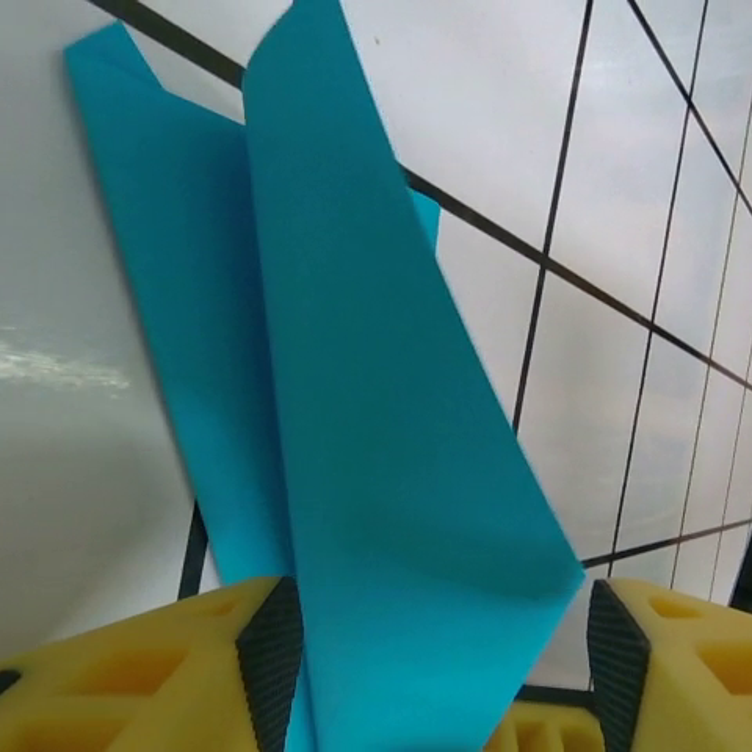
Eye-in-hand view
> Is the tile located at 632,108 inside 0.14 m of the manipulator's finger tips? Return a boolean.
false
